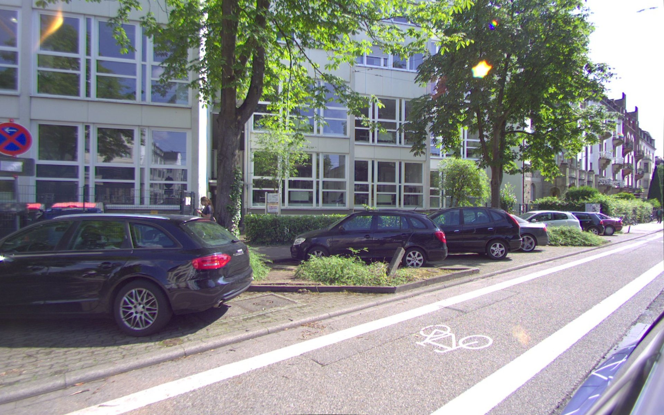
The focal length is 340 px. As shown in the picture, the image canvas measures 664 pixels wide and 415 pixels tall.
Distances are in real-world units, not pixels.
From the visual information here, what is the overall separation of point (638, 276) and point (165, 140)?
59.7 feet

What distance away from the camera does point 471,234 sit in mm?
10432

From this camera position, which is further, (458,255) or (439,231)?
(458,255)

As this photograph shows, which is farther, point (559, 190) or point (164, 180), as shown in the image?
point (559, 190)

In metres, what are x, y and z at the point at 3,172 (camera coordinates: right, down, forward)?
(-12.63, -1.16, 13.40)

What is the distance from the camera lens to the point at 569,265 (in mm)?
9344

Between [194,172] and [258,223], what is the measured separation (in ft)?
10.1

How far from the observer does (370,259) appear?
867cm

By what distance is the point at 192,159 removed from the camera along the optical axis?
13.0 meters

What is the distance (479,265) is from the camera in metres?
9.04

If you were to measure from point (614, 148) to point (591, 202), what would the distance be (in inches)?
1093

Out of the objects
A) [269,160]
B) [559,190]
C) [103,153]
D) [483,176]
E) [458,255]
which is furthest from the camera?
[559,190]

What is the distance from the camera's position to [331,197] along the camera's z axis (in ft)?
70.6

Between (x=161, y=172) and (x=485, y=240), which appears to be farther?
(x=161, y=172)

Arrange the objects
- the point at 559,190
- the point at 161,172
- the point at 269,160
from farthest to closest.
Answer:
1. the point at 559,190
2. the point at 269,160
3. the point at 161,172

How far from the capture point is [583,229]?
17.2 metres

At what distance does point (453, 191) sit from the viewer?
22724 millimetres

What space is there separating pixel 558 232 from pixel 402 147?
9.18 metres

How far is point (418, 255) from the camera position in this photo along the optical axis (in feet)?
28.1

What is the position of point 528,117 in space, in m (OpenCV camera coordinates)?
(9.16, -3.78, 15.66)

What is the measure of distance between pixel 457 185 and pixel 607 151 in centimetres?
3516

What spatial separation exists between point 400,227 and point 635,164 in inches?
2724

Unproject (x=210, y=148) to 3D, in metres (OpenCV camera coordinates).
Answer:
(-7.22, -3.27, 21.22)
